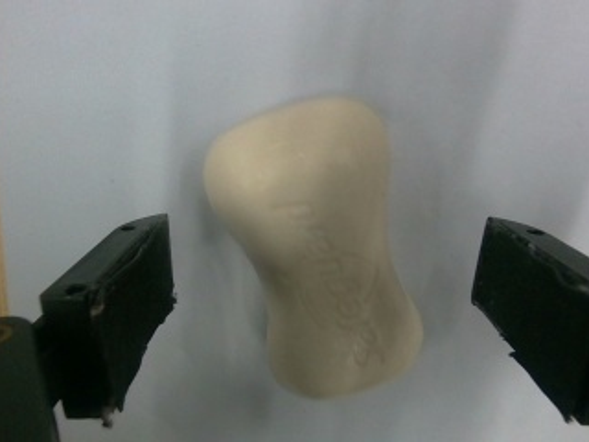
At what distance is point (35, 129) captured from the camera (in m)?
0.116

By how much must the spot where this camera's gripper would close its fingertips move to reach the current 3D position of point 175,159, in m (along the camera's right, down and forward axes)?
(-0.043, -0.026, 0.011)

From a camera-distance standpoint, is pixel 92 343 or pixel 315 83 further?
pixel 315 83

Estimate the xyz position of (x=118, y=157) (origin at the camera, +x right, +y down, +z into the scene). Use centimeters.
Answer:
(-5.4, -2.0, 12.1)

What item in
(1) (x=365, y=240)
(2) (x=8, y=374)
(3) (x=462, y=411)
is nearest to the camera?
(2) (x=8, y=374)

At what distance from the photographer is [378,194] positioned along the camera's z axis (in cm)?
10.5

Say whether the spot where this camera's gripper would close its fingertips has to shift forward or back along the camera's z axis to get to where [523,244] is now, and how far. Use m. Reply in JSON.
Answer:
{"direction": "back", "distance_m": 0.027}

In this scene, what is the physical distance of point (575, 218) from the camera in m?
0.148

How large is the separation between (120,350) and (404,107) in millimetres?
105

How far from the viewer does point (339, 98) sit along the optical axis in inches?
4.78

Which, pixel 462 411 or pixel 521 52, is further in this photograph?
pixel 462 411

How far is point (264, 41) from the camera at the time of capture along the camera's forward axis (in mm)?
115

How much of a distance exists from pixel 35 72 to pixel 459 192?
0.449ft

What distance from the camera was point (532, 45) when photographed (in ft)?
0.410

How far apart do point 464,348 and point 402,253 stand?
5.4 cm

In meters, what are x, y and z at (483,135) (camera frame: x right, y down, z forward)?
(0.062, -0.028, 0.133)

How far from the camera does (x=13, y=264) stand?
129 mm

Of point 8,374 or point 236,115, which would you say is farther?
point 236,115

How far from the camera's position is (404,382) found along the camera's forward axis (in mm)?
166

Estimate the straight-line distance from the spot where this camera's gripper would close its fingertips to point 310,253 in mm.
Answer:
9

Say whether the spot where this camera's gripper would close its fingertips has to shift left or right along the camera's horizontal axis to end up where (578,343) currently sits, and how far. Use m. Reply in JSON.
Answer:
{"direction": "right", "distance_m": 0.043}

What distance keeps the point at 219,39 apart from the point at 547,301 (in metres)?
0.103

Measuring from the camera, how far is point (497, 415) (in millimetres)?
179

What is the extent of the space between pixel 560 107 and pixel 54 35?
0.157 m

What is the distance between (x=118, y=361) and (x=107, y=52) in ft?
0.284

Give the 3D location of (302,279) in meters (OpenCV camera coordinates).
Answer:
(0.002, 0.015, 0.106)

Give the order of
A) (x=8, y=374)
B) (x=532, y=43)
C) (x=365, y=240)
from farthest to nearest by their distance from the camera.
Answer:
1. (x=532, y=43)
2. (x=365, y=240)
3. (x=8, y=374)
